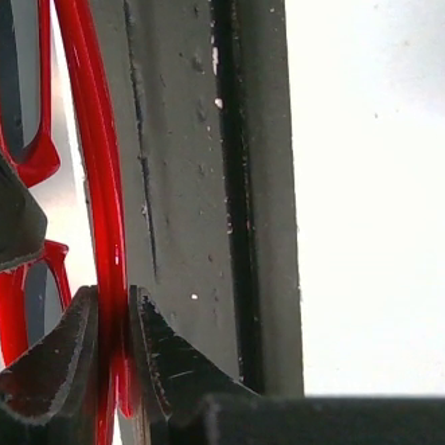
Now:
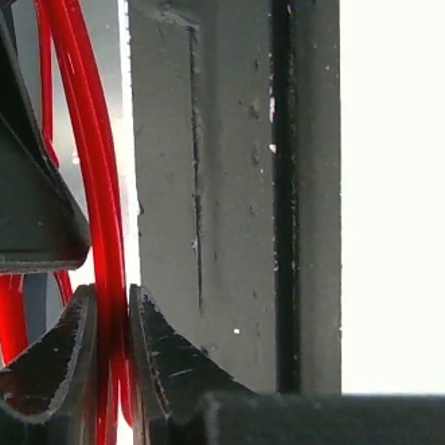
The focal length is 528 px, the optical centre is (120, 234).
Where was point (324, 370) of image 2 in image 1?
[285, 332]
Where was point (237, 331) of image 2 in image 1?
[195, 296]
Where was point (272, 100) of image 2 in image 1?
[214, 50]
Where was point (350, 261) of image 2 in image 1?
[305, 220]
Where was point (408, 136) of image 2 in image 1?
[359, 83]
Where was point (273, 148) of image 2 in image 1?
[219, 103]
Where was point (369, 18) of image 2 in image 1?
out of view
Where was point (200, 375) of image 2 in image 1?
on the gripper
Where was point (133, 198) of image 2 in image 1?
[78, 163]
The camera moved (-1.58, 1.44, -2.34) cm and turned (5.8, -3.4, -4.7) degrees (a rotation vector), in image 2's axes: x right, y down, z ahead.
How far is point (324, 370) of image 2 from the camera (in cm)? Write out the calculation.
Same point in image 1: (285, 332)
Lens distortion: small
With the camera's turn undone = (285, 332) rotated by (-5.8, 3.4, 4.7) degrees = (314, 406)
Disparity in y = 406 - 370 = 36 px
Pixels from centre = 406 - 234 = 172 px
Depth = (focal length × move down - pixels from centre × move ahead) / disparity = (528 × 1.44 - 172 × (-2.34)) / 36 = (760.32 - (-402.48)) / 36 = 1162.8 / 36 = 32.3 cm
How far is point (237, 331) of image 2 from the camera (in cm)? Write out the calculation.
Same point in image 1: (195, 296)
Lens distortion: small
With the camera's turn undone = (195, 296) rotated by (-5.8, 3.4, 4.7) degrees = (221, 359)
Disparity in y = 359 - 331 = 28 px
Pixels from centre = 359 - 234 = 125 px
Depth = (focal length × move down - pixels from centre × move ahead) / disparity = (528 × 1.44 - 125 × (-2.34)) / 28 = (760.32 - (-292.5)) / 28 = 1052.82 / 28 = 37.6 cm
